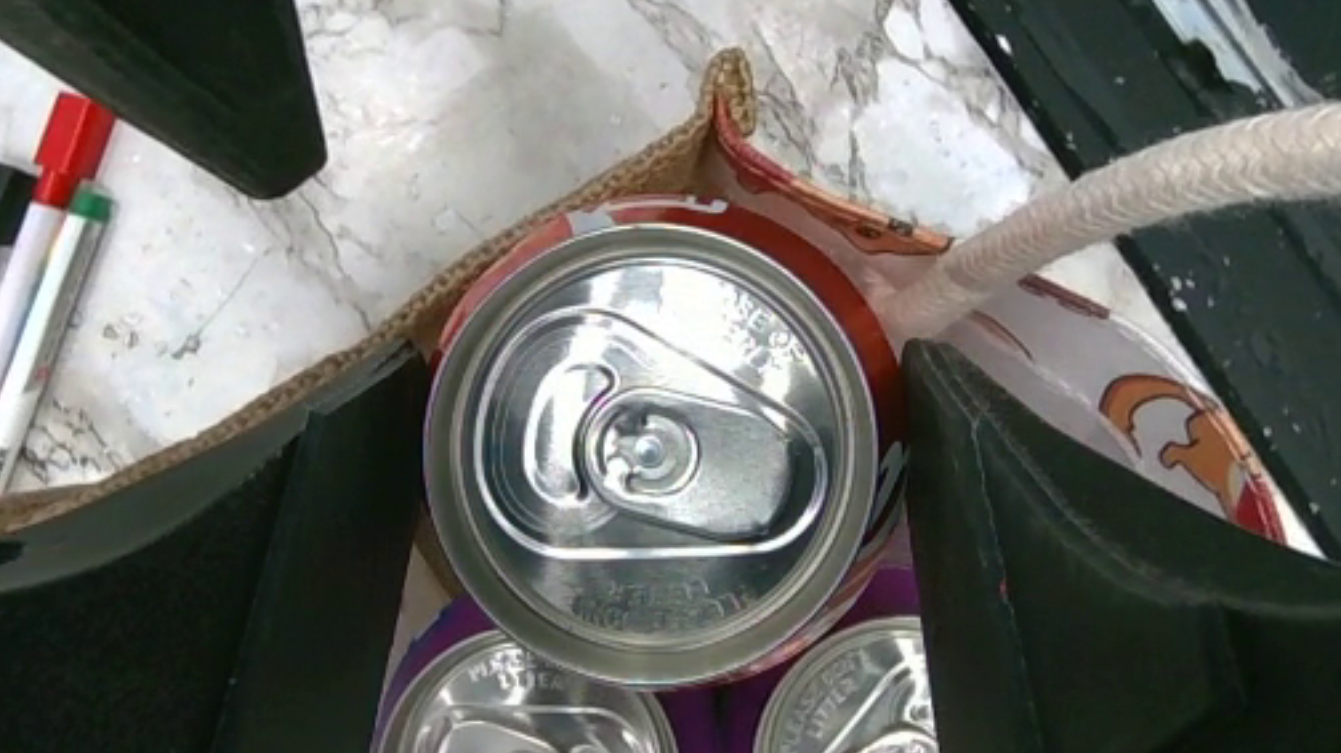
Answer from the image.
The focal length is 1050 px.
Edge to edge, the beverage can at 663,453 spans 5.6 centimeters.
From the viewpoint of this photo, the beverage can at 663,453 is 12.2 centimeters away.
